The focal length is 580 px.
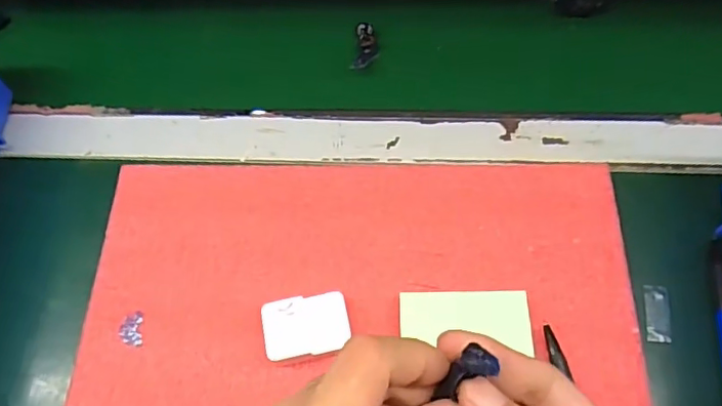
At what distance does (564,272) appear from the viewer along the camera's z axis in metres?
0.369

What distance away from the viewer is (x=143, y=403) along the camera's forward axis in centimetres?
35.9

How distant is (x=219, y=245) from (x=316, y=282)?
0.244 feet

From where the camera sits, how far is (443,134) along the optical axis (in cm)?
43.3

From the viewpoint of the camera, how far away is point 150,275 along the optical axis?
1.284ft

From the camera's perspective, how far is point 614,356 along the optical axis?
347 mm

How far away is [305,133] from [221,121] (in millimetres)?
69

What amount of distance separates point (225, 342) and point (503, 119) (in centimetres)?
25.1

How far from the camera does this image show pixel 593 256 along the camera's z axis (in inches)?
14.67

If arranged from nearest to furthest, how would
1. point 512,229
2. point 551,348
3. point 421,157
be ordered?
point 551,348 → point 512,229 → point 421,157

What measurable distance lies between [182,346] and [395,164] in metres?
0.189

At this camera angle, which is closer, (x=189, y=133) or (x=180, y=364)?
(x=180, y=364)

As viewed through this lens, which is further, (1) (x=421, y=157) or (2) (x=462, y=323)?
(1) (x=421, y=157)

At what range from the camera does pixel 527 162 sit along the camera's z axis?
1.359 feet

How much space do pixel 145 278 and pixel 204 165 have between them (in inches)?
3.66

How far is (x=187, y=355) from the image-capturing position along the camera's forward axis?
371 millimetres

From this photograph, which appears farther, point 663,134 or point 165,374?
point 663,134

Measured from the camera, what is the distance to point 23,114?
0.469 metres

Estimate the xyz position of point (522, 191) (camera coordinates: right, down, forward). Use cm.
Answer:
(11.0, -0.8, 39.7)

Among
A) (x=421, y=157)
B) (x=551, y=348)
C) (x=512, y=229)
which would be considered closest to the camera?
(x=551, y=348)

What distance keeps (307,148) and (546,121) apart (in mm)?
177

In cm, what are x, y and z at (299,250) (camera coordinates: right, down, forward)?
(-4.1, 3.2, 39.0)

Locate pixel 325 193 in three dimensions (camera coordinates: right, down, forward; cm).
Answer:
(-2.5, -0.7, 40.6)
